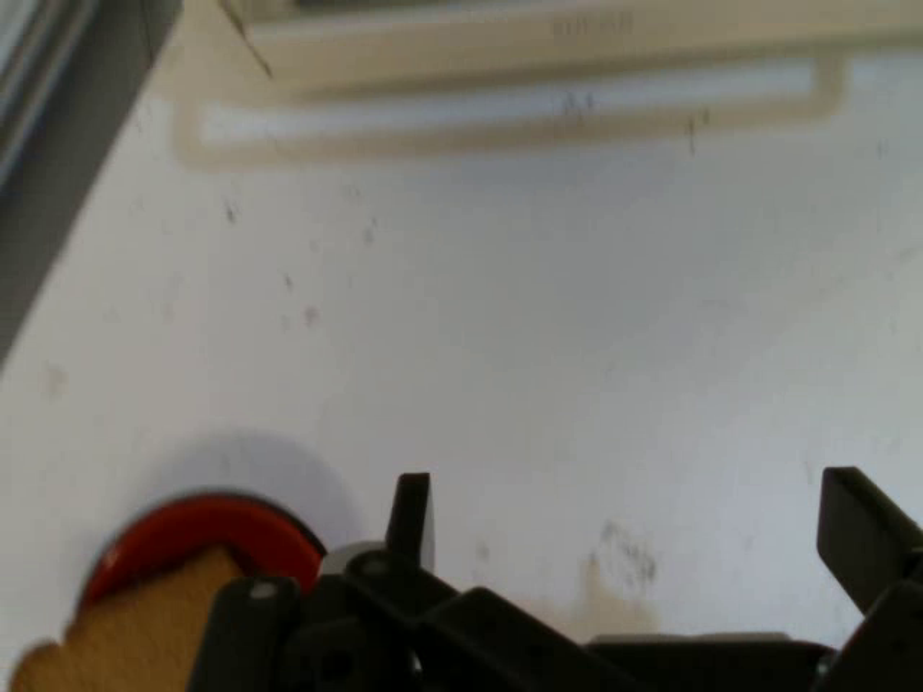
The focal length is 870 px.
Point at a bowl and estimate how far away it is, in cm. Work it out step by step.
Pixel: (204, 525)
Opposite edges: (101, 555), (312, 532)
Apparent size = √((312 − 101)² + (555 − 532)²) = 212 px
Actual size ≈ 11.8 cm
Depth = focal length × actual size / apparent size = 870 × 11.8 / 212 = 48.4 cm
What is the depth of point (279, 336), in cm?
54.0
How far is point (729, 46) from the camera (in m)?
0.52
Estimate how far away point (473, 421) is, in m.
0.50
